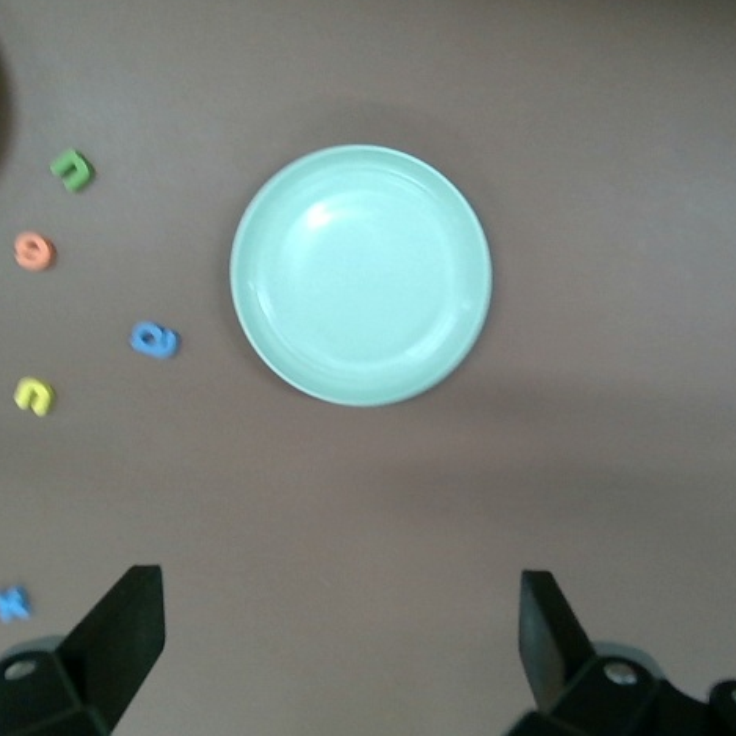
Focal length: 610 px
1. From this photo, how wide is the empty green plate, in inches?
8.0 inches
2. Guess how far the empty green plate is from the lens. Report lengths in inches.
19.2 inches
